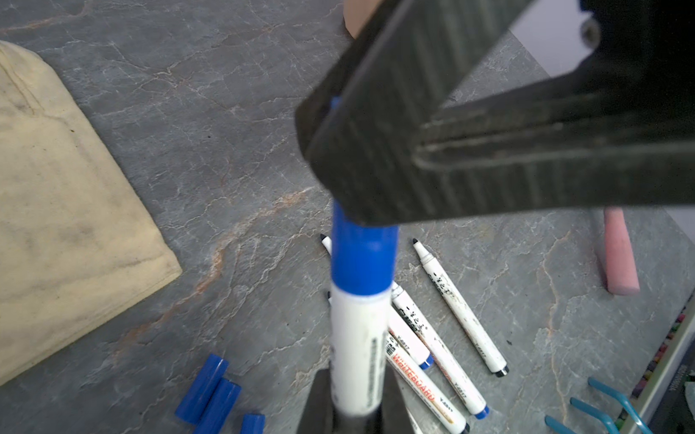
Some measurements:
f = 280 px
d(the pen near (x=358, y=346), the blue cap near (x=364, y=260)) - 2.0cm
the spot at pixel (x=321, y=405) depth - 6.7cm
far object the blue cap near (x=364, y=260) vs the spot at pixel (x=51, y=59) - the spot at pixel (x=51, y=59)
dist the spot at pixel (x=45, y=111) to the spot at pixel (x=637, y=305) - 58.8cm
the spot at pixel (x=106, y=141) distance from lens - 22.5cm
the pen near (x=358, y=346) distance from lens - 6.1cm
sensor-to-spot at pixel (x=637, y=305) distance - 32.5cm
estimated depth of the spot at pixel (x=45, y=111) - 20.9cm
